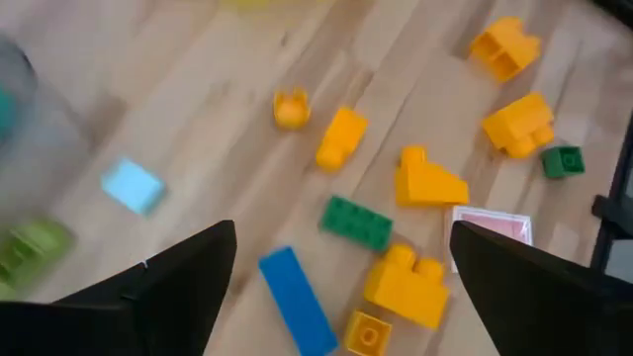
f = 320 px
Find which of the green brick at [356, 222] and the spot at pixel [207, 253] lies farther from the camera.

The green brick at [356, 222].

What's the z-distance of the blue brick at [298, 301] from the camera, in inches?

Approximately 10.9 in.

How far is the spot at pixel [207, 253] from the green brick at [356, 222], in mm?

Approximately 220 mm.

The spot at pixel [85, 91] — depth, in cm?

Approximately 29.1 cm.

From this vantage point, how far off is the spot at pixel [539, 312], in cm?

Approximately 7.0 cm.

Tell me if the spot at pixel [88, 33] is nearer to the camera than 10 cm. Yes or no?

No.

